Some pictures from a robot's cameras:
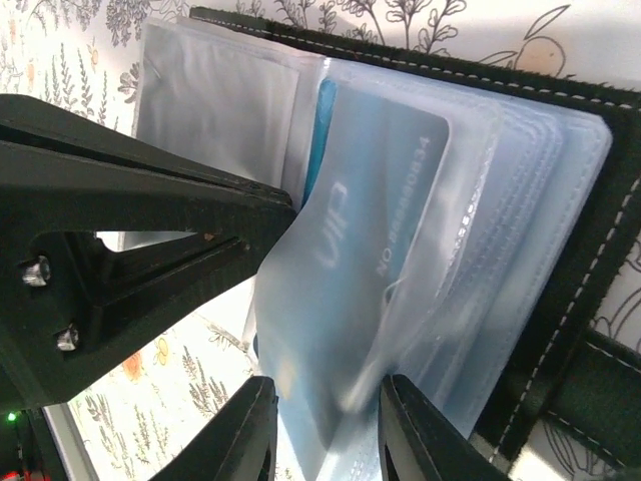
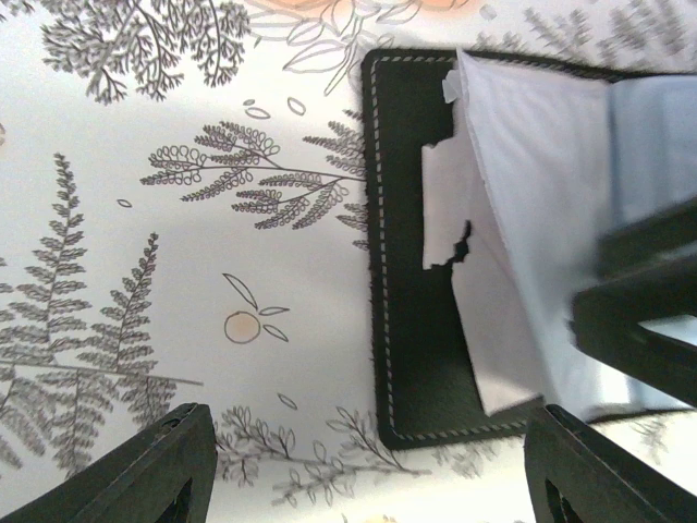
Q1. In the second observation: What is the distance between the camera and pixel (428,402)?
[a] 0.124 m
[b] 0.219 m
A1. a

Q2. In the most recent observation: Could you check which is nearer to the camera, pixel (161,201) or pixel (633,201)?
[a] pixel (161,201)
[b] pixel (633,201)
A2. a

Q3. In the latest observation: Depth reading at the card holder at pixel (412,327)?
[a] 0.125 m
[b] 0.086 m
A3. a

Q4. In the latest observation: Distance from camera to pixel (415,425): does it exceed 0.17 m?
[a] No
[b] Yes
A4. a

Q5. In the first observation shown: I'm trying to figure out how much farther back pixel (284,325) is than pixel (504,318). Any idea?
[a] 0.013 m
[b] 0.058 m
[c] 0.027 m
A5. c

